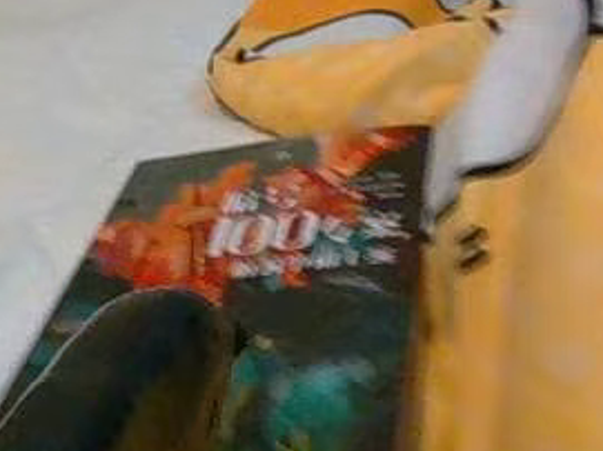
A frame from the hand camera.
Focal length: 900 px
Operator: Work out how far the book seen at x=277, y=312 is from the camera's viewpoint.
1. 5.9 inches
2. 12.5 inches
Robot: 2
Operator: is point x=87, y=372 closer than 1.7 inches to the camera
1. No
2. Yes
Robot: 1
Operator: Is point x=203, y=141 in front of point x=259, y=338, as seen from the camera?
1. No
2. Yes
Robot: 1
